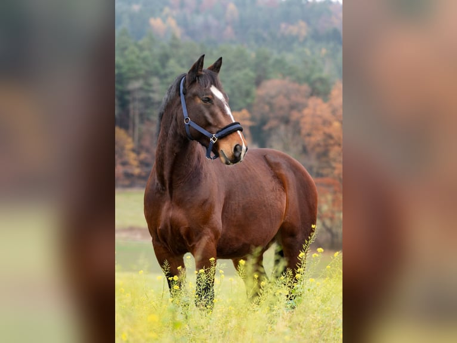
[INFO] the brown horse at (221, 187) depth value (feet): 16
